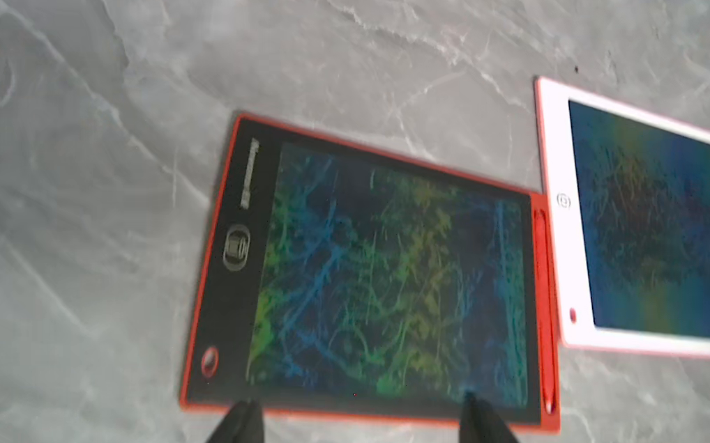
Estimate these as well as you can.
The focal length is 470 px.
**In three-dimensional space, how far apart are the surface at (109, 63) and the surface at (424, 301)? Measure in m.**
0.214 meters

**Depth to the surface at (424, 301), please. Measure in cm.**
28.3 centimeters

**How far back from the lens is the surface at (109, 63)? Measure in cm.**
24.7 centimeters

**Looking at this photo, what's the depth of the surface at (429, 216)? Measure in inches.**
11.6 inches

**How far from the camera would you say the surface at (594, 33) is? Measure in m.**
0.400 meters

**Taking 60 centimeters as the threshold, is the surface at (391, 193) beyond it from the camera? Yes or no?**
No

